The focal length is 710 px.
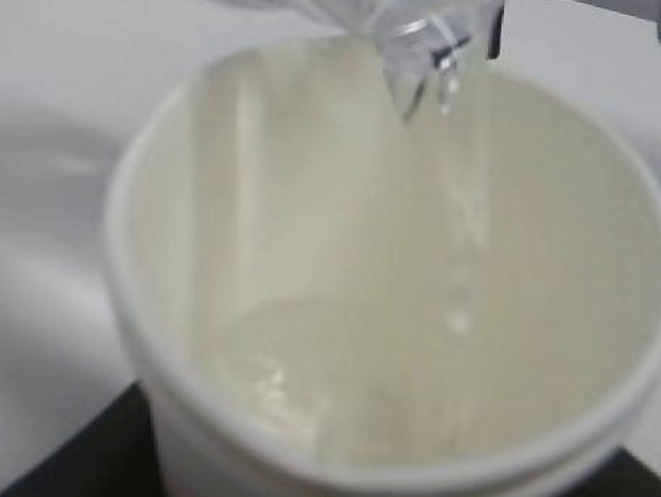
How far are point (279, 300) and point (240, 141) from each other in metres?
0.043

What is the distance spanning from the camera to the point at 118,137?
0.310 m

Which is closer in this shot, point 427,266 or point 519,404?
point 519,404

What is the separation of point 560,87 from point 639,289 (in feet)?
1.162

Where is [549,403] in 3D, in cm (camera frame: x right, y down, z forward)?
(3.1, 2.2, 10.3)

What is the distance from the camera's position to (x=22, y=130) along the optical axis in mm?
305

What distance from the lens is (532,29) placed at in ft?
1.637

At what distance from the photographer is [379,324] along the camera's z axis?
0.497ft

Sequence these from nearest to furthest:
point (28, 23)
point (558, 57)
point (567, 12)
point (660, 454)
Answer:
point (660, 454) → point (28, 23) → point (558, 57) → point (567, 12)

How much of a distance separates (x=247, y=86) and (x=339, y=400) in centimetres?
7.8

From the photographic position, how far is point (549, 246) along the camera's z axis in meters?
0.110

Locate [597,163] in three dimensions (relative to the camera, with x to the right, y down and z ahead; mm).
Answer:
(37, -12, 99)

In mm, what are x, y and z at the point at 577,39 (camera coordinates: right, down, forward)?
(171, -145, 491)

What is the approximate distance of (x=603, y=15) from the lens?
1.796 feet

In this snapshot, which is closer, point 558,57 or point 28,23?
point 28,23

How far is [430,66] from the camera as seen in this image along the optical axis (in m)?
0.112

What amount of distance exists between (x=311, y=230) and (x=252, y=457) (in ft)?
0.244

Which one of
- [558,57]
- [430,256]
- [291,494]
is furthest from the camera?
[558,57]

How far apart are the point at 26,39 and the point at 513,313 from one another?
0.344 m

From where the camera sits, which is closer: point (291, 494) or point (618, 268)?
point (291, 494)

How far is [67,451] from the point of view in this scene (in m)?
0.091

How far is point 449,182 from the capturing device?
0.123 metres

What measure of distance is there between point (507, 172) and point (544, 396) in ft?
0.115
